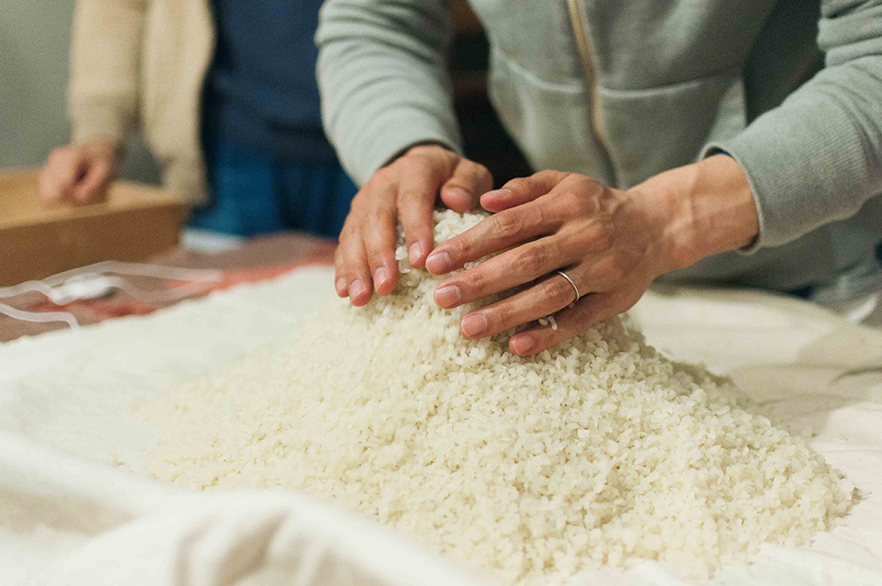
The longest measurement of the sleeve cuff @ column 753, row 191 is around 3.9 inches.
